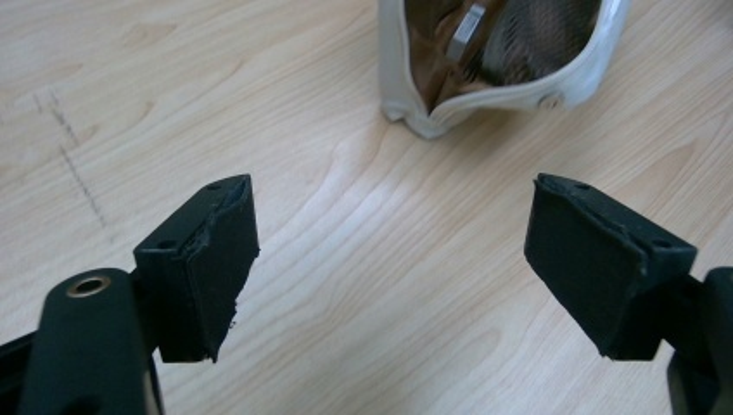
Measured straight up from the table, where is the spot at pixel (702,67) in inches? 0.0
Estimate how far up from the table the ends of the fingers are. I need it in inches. 3.3
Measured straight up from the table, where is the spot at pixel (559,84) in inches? 2.7
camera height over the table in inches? 6.9
